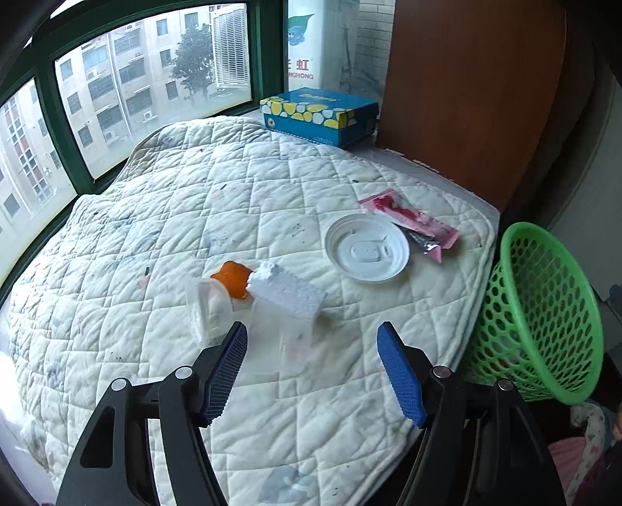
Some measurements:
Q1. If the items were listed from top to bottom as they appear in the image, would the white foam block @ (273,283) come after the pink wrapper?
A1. yes

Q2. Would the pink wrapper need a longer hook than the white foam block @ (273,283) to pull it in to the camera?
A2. yes

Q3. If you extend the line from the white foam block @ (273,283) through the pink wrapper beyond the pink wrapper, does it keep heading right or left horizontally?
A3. right

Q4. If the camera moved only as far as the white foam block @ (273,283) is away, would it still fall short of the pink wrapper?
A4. yes

